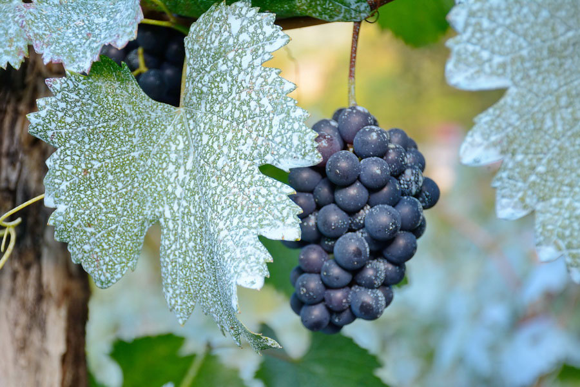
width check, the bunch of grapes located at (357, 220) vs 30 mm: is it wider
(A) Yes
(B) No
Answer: (A) Yes
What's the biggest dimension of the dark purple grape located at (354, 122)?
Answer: 15 mm
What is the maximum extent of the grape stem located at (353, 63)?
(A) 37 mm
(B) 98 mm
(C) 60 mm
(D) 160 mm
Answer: (A) 37 mm
